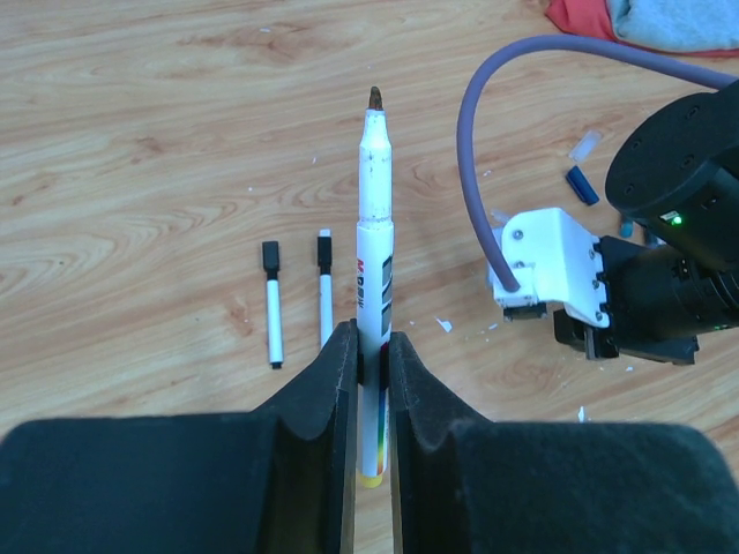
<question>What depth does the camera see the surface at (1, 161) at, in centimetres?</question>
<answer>37.8 centimetres</answer>
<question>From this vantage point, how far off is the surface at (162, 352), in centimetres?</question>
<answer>34.4 centimetres</answer>
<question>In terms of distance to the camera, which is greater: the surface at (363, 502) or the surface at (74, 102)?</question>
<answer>The surface at (74, 102)</answer>
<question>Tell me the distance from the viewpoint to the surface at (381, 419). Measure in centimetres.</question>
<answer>14.3 centimetres</answer>
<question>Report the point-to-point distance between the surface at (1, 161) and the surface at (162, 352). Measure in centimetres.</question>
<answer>22.2 centimetres</answer>
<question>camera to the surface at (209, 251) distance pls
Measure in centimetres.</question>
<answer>37.5 centimetres</answer>
